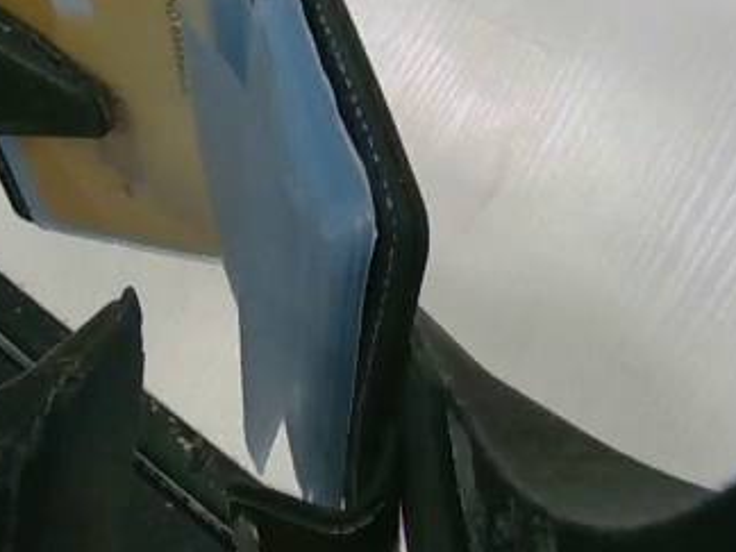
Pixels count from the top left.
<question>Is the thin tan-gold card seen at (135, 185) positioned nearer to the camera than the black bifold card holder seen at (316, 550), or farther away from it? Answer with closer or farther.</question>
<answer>Farther.</answer>
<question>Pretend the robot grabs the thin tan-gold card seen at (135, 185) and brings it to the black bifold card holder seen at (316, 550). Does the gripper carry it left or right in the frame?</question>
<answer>Right.</answer>
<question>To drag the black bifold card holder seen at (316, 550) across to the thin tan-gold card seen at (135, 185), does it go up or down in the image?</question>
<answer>Up.</answer>
